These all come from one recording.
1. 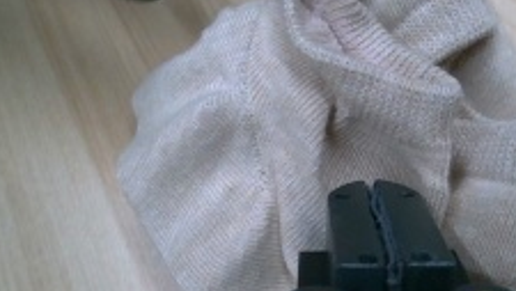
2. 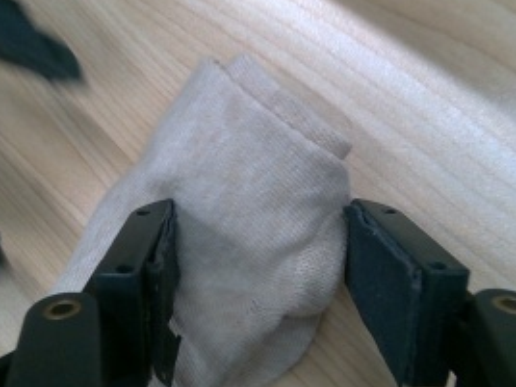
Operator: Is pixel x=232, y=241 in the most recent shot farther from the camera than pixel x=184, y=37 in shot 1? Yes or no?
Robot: No.
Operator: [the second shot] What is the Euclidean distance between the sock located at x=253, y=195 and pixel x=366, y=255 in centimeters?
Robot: 3
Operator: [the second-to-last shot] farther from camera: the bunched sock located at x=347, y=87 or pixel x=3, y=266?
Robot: pixel x=3, y=266
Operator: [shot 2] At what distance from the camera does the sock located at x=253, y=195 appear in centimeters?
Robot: 9
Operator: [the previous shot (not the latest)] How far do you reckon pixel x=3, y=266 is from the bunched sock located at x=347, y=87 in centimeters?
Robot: 11
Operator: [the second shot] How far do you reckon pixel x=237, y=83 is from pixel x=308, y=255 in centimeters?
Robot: 4
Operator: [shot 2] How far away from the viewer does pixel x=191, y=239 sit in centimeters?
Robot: 10
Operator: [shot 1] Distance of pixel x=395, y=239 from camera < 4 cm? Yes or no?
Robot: No.
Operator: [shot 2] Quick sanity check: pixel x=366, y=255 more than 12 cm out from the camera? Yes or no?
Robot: No.
